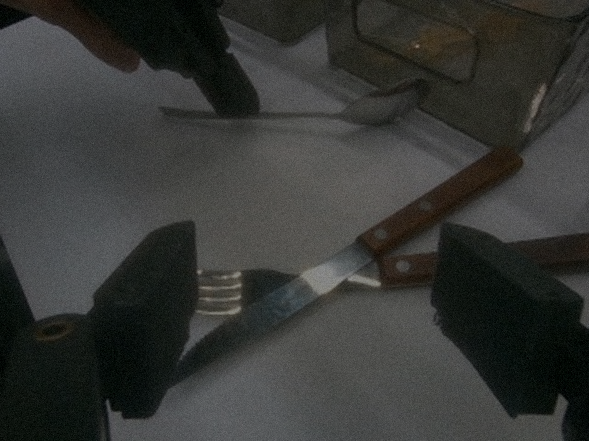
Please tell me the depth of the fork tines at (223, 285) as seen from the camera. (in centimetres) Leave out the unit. 19.5
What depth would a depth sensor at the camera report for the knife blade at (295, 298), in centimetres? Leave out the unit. 18.5
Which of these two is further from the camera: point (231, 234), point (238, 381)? point (231, 234)
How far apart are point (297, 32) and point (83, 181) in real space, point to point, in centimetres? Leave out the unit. 19.5
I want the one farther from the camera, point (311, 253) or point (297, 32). point (297, 32)
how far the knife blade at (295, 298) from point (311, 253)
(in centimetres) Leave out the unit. 2.7
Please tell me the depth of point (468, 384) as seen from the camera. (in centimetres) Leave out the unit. 15.7
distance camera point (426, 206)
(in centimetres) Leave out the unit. 19.7
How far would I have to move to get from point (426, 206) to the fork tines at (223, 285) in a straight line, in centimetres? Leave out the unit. 10.6
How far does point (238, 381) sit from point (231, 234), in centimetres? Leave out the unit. 7.8
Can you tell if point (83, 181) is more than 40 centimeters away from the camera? Nope
